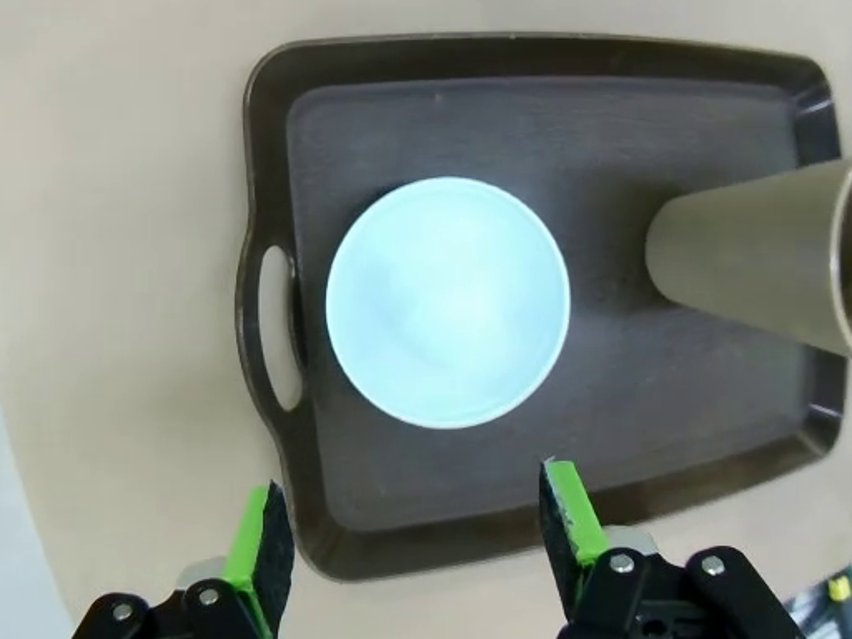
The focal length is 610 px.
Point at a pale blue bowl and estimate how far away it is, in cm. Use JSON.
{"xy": [448, 303], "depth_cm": 30.8}
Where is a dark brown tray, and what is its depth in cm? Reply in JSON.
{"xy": [415, 117], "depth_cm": 32.0}
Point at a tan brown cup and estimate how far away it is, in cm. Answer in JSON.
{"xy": [772, 267], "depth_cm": 21.5}
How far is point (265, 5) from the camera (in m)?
0.308
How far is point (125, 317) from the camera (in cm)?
30.9
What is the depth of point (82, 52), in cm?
29.5
